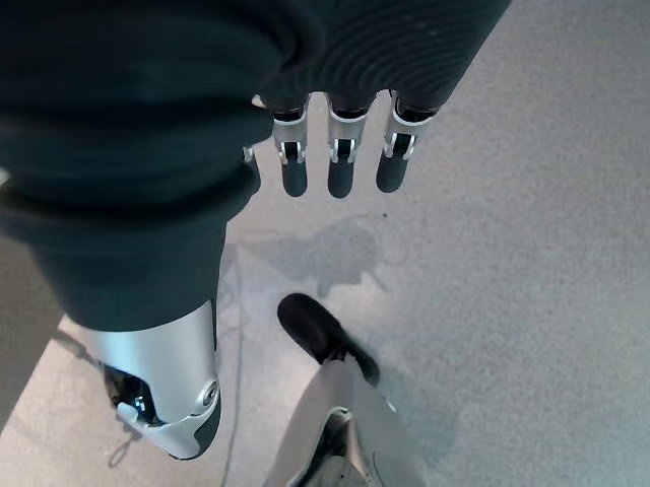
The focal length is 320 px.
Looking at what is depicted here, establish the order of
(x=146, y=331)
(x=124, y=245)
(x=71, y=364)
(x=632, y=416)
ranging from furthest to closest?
1. (x=71, y=364)
2. (x=632, y=416)
3. (x=146, y=331)
4. (x=124, y=245)

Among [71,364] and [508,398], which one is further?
[71,364]

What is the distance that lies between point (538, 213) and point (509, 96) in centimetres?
19.8

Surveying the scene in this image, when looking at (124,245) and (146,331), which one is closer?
(124,245)

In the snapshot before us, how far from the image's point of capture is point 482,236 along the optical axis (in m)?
0.517

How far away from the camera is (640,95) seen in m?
0.508

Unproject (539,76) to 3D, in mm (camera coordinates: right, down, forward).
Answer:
(377, -298, 527)

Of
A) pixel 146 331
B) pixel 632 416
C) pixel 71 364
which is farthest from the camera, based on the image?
pixel 71 364

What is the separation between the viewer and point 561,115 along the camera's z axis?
0.519 metres

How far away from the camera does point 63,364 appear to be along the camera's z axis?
56.8cm

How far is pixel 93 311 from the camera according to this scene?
83 millimetres

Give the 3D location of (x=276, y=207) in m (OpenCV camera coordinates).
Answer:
(-0.057, -0.089, 0.558)

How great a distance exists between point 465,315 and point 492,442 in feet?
0.638

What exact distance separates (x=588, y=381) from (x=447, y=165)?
1.286ft

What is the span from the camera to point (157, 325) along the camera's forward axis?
92mm

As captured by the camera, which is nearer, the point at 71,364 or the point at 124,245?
the point at 124,245

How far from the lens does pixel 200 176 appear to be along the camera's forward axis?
0.069m

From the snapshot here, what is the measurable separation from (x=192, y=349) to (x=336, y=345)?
399mm

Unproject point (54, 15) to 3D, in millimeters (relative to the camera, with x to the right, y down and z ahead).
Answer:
(-35, -33, 43)

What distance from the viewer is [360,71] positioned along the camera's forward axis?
8.7 cm

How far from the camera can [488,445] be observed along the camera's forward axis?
1.610 feet

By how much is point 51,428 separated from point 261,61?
0.752 meters

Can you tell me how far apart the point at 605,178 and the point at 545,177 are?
0.293 feet
